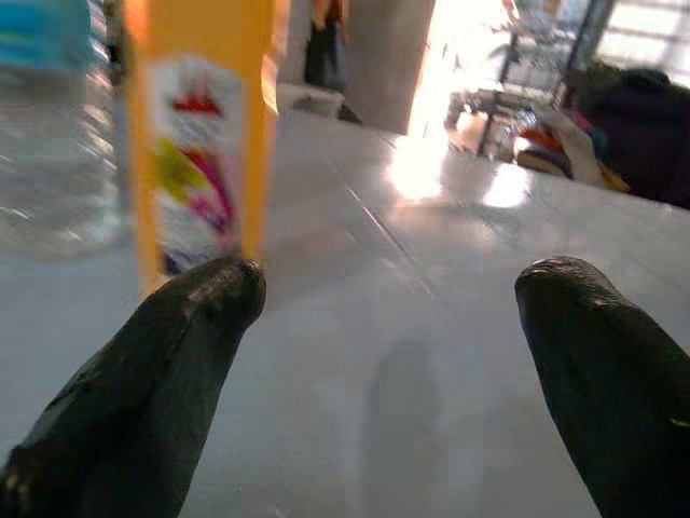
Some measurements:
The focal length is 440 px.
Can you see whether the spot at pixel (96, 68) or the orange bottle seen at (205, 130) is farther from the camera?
The spot at pixel (96, 68), it's more distant.
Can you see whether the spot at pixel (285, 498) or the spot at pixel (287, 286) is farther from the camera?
The spot at pixel (287, 286), it's more distant.
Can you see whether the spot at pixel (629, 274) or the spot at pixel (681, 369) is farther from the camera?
The spot at pixel (629, 274), it's more distant.
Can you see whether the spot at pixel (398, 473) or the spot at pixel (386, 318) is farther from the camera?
The spot at pixel (386, 318), it's more distant.
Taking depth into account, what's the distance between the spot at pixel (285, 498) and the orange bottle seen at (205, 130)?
I get 122 mm.
